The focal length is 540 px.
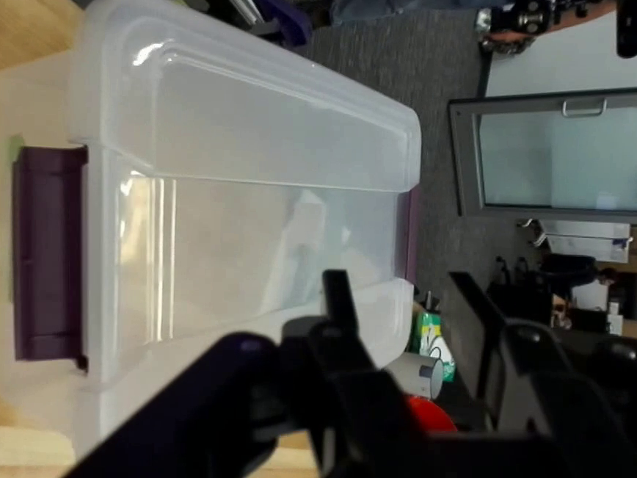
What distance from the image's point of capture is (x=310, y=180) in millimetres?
418

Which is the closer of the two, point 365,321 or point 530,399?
point 530,399

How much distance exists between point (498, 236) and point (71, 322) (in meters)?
4.34

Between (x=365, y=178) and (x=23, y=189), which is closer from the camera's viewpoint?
(x=23, y=189)

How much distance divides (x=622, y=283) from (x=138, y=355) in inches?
183.65

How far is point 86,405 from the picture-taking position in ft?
0.84

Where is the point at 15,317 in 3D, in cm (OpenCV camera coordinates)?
(-14.9, 3.9, 26.1)

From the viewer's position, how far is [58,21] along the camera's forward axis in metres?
0.39

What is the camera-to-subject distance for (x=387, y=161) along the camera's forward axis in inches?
20.80

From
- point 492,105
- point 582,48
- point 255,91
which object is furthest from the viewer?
point 582,48

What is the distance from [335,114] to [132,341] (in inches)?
9.68

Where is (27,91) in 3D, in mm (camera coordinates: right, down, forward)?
(-202, -102, 371)

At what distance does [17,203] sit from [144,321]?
0.278ft

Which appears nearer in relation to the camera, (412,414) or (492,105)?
(412,414)

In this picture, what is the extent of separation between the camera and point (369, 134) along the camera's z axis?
19.12 inches

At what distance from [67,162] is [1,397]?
0.21m

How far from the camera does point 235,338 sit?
12.1 centimetres

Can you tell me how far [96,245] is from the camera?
0.25 metres

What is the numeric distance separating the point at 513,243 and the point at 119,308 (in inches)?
188.70

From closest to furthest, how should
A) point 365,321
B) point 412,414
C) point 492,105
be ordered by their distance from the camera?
point 412,414
point 365,321
point 492,105

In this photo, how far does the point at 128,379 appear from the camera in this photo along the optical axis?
272 mm

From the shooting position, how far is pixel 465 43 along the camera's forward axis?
131.68 inches

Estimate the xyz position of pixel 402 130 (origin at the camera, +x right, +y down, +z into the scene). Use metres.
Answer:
(0.083, -0.107, 0.536)
